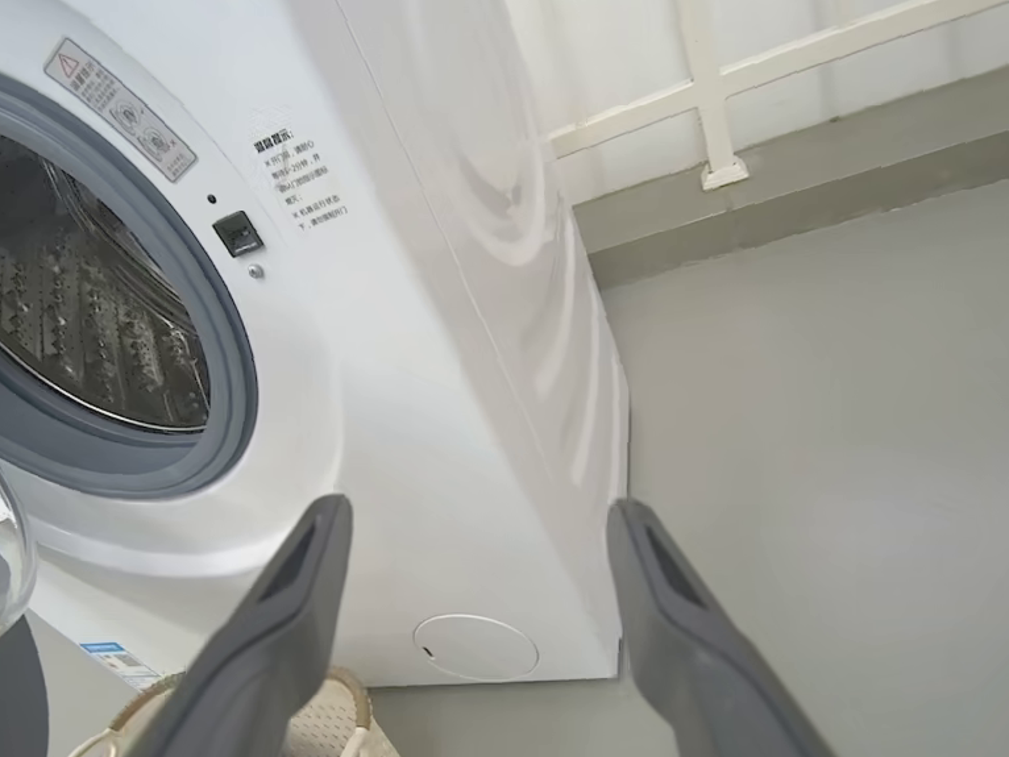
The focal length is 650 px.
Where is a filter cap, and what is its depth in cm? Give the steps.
Position in the image: (474, 648)
Edges: (414, 641), (537, 656)
Size in pixels = √((537 - 414)² + (656 - 641)²) = 124 px
True size ≈ 10.3 cm
Distance = focal length × true size / size in pixels = 650 × 10.3 / 124 = 54.0 cm
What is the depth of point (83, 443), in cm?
53.9
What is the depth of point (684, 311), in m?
0.946
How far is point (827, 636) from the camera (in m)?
0.497
